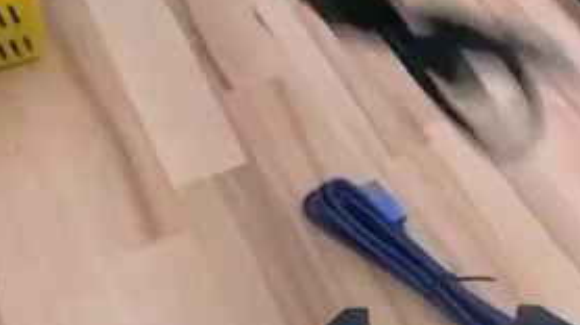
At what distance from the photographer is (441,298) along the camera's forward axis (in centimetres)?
31.1

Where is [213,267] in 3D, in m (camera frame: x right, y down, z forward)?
(-0.035, 0.051, 0.332)

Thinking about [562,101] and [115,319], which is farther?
[562,101]

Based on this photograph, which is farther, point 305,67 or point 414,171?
point 305,67

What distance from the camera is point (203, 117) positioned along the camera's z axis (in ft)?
1.27

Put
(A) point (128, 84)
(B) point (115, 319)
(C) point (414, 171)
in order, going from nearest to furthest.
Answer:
(B) point (115, 319) < (C) point (414, 171) < (A) point (128, 84)

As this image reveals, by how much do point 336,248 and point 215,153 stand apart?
0.284ft

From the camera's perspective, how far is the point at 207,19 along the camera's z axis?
17.19 inches

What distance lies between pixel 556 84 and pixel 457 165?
0.302 ft

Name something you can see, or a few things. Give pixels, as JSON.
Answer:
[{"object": "blue USB cable", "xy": [401, 248]}]

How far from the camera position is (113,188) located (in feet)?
1.19

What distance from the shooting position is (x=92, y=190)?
361 mm

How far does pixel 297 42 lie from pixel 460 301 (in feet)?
0.64

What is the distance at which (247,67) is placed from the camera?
1.350ft

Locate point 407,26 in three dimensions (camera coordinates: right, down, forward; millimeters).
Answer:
(35, -40, 198)

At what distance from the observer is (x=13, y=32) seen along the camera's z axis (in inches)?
15.43

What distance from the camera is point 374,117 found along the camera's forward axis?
1.266ft

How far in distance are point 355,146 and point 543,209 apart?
4.20 inches
